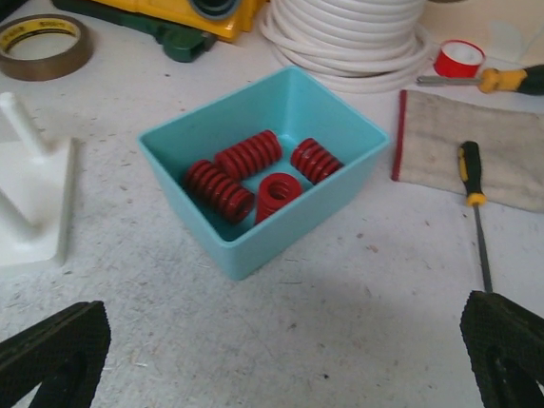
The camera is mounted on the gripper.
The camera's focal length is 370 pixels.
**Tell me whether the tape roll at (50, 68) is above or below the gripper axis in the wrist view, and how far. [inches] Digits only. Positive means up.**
0.5

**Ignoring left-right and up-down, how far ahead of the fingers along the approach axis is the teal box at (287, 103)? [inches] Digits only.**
10.0

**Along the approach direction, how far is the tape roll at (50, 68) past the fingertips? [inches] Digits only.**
12.2

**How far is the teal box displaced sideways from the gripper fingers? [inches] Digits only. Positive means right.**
0.2

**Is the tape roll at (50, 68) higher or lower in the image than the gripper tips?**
higher

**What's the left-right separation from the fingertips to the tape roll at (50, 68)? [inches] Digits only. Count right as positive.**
-9.2

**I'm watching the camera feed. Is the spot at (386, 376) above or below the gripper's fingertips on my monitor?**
below

